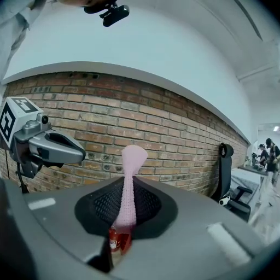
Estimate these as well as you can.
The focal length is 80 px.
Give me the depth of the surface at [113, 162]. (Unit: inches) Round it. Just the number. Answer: 20
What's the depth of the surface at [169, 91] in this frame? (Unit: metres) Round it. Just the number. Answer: 0.61
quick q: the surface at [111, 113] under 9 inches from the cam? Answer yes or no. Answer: No.
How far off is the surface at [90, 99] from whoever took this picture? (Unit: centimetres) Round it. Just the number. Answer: 44
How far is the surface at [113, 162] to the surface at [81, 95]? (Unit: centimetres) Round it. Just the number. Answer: 50
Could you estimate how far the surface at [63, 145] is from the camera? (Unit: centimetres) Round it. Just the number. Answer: 11
